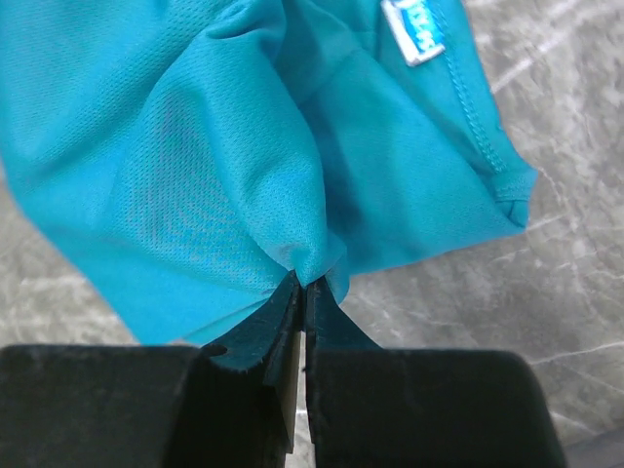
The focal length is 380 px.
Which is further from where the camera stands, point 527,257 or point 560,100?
point 527,257

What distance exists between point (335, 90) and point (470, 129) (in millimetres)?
61

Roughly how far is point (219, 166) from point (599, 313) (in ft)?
0.64

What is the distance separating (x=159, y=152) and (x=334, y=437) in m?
0.15

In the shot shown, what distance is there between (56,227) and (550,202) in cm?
24.2

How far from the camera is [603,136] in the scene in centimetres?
16.4

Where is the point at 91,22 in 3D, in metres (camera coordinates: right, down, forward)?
(-0.100, -0.092, 0.166)

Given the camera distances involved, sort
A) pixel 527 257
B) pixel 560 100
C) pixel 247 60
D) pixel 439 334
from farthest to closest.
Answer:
pixel 439 334 → pixel 527 257 → pixel 560 100 → pixel 247 60

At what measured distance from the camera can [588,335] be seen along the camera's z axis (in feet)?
0.63

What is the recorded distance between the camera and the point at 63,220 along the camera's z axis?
7.37 inches

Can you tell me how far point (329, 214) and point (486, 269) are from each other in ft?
0.28

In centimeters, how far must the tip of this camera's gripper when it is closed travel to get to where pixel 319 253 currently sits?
2.0

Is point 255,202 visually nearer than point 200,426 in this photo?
No

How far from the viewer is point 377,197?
0.17 meters

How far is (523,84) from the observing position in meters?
0.16

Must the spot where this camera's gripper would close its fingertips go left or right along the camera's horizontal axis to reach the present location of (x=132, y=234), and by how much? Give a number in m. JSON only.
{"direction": "left", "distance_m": 0.076}

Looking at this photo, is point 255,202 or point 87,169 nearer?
point 255,202

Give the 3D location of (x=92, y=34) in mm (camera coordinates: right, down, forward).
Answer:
(-101, -87, 168)

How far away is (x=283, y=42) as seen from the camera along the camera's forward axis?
16.1cm

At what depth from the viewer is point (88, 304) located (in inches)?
9.70

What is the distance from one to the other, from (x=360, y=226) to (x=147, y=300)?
0.397 feet

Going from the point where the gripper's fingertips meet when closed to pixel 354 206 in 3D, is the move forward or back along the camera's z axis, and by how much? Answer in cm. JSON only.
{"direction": "forward", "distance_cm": 2.7}

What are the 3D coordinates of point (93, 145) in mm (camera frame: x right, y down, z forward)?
(-104, -39, 174)

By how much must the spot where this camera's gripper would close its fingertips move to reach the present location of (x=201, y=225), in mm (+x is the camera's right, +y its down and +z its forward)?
(-45, -21, 13)

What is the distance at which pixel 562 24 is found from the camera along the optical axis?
154 millimetres

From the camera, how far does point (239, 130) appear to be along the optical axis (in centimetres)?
13.6

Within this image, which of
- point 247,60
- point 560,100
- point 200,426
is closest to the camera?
point 200,426
